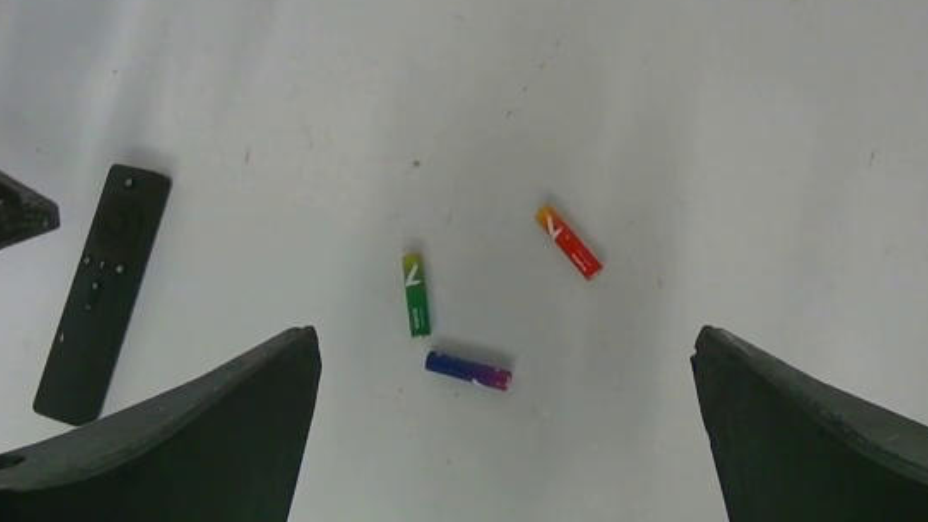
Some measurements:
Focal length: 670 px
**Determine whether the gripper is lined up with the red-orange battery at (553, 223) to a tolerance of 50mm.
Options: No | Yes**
No

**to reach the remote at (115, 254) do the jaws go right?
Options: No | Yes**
No

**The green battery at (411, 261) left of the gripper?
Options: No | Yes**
Yes

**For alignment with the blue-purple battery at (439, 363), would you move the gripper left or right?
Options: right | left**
left

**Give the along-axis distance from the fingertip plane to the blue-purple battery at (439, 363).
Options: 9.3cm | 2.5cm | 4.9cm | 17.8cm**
9.3cm

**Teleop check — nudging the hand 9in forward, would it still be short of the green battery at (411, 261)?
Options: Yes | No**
No

